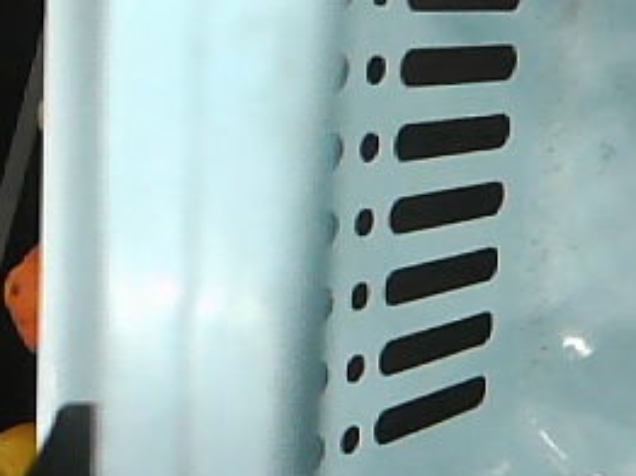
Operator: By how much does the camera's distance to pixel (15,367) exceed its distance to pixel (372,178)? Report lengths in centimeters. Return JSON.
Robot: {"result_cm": 57.6}
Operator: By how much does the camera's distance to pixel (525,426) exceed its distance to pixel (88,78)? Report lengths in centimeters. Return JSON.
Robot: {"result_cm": 12.5}
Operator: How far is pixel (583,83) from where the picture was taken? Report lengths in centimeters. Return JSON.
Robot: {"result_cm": 29.9}
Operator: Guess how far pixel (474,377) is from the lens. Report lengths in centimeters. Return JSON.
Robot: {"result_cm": 30.6}
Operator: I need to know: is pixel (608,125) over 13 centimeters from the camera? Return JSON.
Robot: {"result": true}
